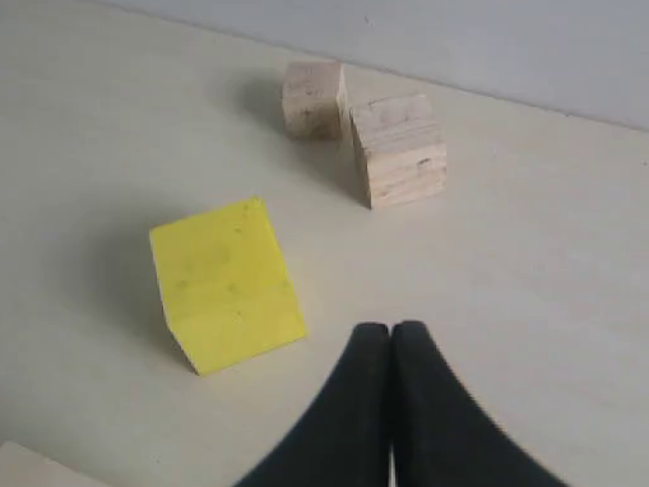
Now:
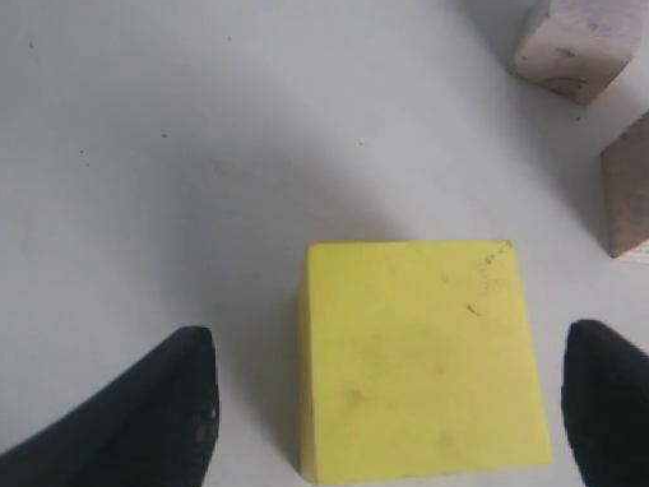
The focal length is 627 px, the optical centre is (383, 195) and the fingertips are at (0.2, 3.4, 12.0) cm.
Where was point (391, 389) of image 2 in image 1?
[200, 275]
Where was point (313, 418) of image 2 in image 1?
[163, 301]
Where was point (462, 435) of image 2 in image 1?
[240, 282]
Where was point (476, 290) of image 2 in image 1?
[240, 222]
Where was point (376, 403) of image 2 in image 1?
[194, 283]
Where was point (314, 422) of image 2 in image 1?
[162, 301]
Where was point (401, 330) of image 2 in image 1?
[202, 250]
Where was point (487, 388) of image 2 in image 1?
[251, 259]
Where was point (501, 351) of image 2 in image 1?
[256, 242]
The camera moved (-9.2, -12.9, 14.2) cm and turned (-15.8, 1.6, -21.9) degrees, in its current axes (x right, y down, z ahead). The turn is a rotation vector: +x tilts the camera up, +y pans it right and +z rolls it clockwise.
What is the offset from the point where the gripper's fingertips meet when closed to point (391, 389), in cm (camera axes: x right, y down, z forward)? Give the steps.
In image 1: (200, 275)
Lens distortion: small
Without the rotation = (200, 275) rotated by (15.8, -1.6, 21.9) degrees = (194, 25)
Disparity in y = 25 - 389 = -364 px
Pixels from centre = 25 - 195 = -170 px
Depth = (focal length × move down - pixels from centre × move ahead) / disparity = (627 × (-12.9) - (-170) × 14.2) / (-364) = (-8088.3 - (-2414)) / (-364) = -5674.3 / (-364) = 15.6 cm
Right of the camera = (x - centre x) × depth / focal length = (391 - 383) × 15.6 / 627 = 0.2 cm
Down from the camera = (y - centre y) × depth / focal length = (389 - 195) × 15.6 / 627 = 4.8 cm
From the fingertips = (right, down, depth) - fingertips = (0.2, 4.8, 15.6) - (0.2, 3.4, 12.0) = (0.0, 1.4, 3.6) cm
Would the fingertips close on that exact spot? no
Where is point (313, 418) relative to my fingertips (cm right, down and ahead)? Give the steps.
In image 1: (163, 301)
Lens distortion: small
Without the rotation = (163, 301) rotated by (15.8, -1.6, 21.9) degrees = (150, 36)
Disparity in y = 36 - 418 = -382 px
Pixels from centre = 36 - 195 = -159 px
Depth = (focal length × move down - pixels from centre × move ahead) / disparity = (627 × (-12.9) - (-159) × 14.2) / (-382) = (-8088.3 - (-2257.8)) / (-382) = -5830.5 / (-382) = 15.3 cm
Right of the camera = (x - centre x) × depth / focal length = (313 - 383) × 15.3 / 627 = -1.7 cm
Down from the camera = (y - centre y) × depth / focal length = (418 - 195) × 15.3 / 627 = 5.4 cm
From the fingertips = (right, down, depth) - fingertips = (-1.7, 5.4, 15.3) - (0.2, 3.4, 12.0) = (-1.9, 2.0, 3.3) cm
Would the fingertips close on that exact spot? no
